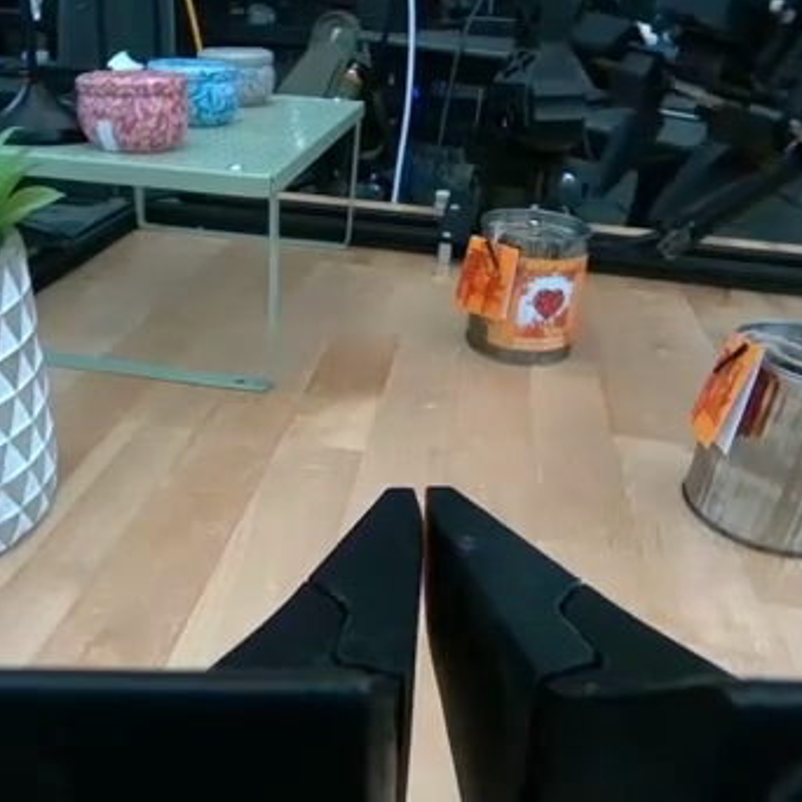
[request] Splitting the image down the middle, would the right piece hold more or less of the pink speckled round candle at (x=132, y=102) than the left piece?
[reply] Less.
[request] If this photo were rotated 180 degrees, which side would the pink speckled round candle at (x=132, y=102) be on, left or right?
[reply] Right.
